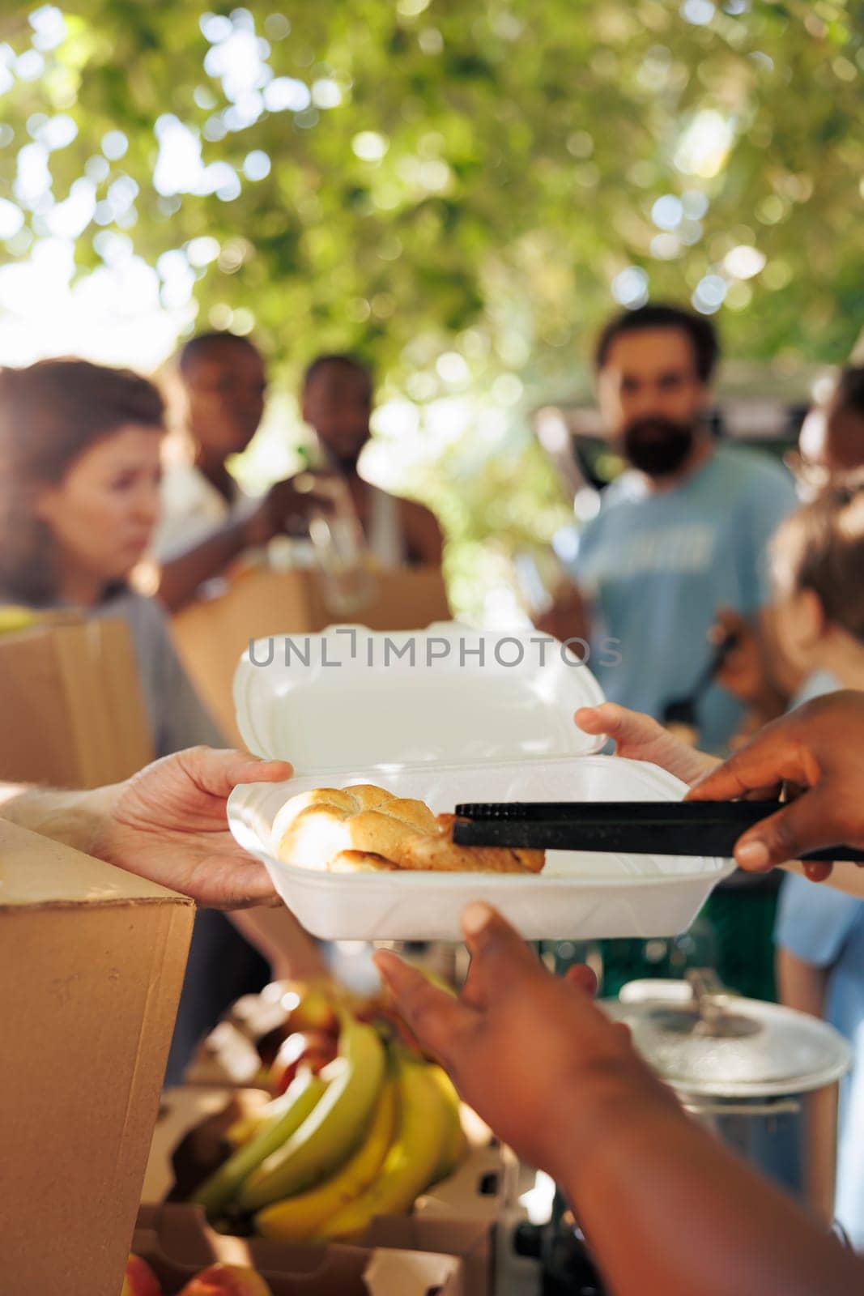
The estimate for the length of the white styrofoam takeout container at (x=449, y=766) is 26.8 cm.
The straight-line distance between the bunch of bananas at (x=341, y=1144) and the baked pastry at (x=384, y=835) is 35.5 cm.
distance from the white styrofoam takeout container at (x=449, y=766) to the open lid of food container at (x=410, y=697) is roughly 8.1 cm
